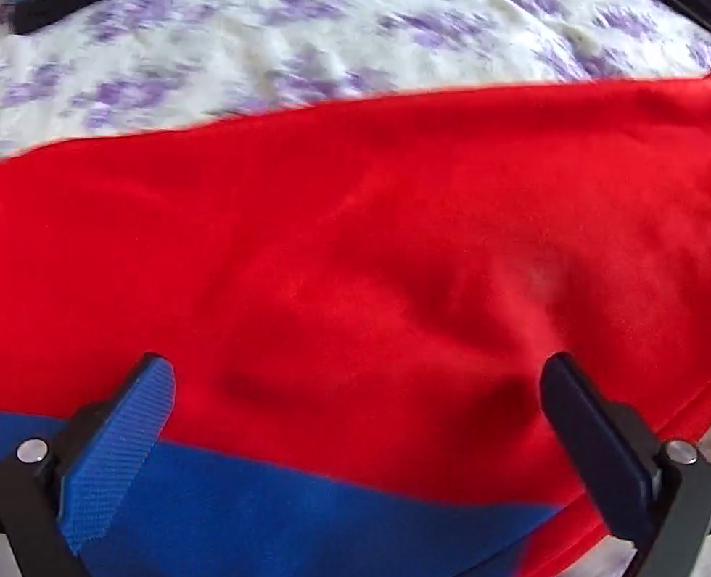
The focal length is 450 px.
Depth reading at the spot at x=557, y=79?
=> Depth: 0.182 m.
The spot at x=557, y=79 to the spot at x=481, y=40, how far?
=> They're about 0.042 m apart.
The spot at x=481, y=40 — depth?
=> 0.189 m from the camera.
Compute the depth of the spot at x=367, y=283 in camera coordinates.
=> Depth: 0.129 m.
Checking: how far is the spot at x=317, y=420 from my camera right now?
=> That's 0.113 m.
Estimate the distance between the camera and the spot at x=236, y=251.
=> About 0.135 m from the camera.
What depth would a depth sensor at the camera report for the spot at x=133, y=230?
=> It's 0.134 m away.
Check: the spot at x=589, y=217 nearer than 0.27 m to camera? True or false?
=> true
